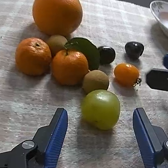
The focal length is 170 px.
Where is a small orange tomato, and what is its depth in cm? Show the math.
Location: (126, 74)
Edges: (123, 62), (129, 88)
Size in pixels = √((129 − 123)² + (88 − 62)²) = 27 px
True size ≈ 2.9 cm
Distance = focal length × true size ÷ size in pixels = 170 × 2.9 ÷ 27 = 18.3 cm
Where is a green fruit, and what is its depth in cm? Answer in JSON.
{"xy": [100, 113], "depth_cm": 12.9}
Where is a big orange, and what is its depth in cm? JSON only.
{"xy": [57, 11], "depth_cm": 18.7}
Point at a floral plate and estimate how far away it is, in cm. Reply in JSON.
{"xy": [161, 14], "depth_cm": 33.7}
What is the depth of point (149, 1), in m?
0.672
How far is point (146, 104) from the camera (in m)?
0.178
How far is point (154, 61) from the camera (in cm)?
24.2
